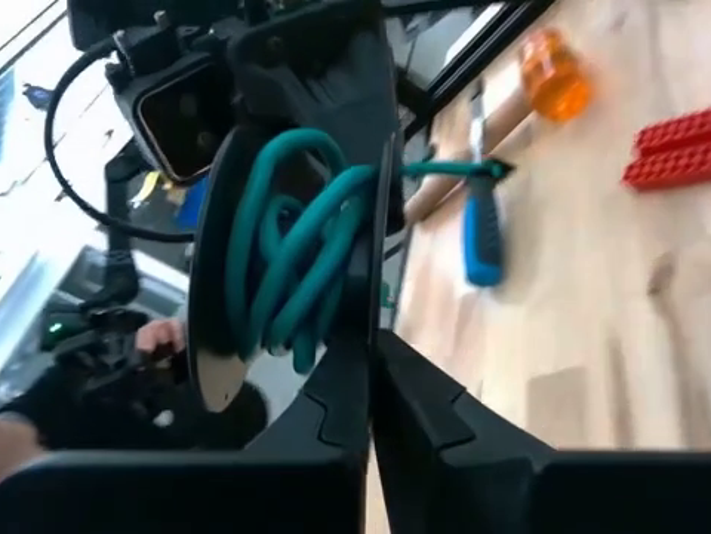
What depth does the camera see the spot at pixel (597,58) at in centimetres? About 46.0 centimetres from the camera.
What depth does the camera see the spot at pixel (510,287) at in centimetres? About 40.4 centimetres from the camera.
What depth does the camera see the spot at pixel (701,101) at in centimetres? About 33.1 centimetres from the camera.
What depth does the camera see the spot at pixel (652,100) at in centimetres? About 37.0 centimetres from the camera.
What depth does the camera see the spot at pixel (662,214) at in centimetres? About 31.1 centimetres from the camera.
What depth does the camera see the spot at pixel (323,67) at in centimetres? About 16.2 centimetres from the camera.
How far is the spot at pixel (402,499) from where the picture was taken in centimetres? It's roughly 8.1 centimetres from the lens.
